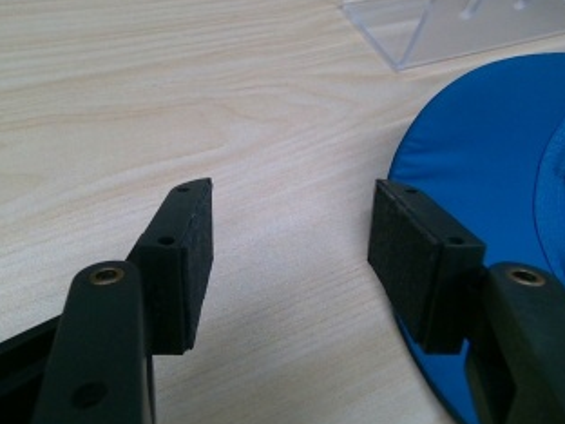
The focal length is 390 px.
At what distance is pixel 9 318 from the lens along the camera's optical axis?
0.382 feet

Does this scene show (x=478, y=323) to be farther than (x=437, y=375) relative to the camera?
No

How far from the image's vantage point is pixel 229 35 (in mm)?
209

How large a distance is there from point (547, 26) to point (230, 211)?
0.23m

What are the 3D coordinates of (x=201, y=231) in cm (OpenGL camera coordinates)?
(-2.0, -0.5, -9.7)

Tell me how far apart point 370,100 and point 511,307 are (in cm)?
15.0

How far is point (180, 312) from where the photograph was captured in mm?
79

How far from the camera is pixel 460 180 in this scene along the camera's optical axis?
15.3cm

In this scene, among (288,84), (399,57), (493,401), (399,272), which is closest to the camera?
(493,401)

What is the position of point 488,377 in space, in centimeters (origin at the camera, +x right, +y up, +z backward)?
(3.7, -3.0, -7.2)

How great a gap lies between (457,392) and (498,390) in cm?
6.4

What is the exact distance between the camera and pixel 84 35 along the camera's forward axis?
191 millimetres

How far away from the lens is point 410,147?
0.480ft

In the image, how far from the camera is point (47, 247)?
0.13 meters

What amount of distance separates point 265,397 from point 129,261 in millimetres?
66

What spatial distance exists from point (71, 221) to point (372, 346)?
11.3 cm

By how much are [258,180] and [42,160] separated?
8.5 cm

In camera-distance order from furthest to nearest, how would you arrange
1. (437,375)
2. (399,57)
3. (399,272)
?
(399,57), (437,375), (399,272)

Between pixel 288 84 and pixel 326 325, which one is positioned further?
pixel 288 84

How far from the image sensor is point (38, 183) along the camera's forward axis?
0.14 meters

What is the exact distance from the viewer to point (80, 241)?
0.437 feet

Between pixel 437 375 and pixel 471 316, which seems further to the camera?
pixel 437 375

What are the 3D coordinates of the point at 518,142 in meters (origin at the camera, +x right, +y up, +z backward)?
(0.091, 0.027, -0.155)
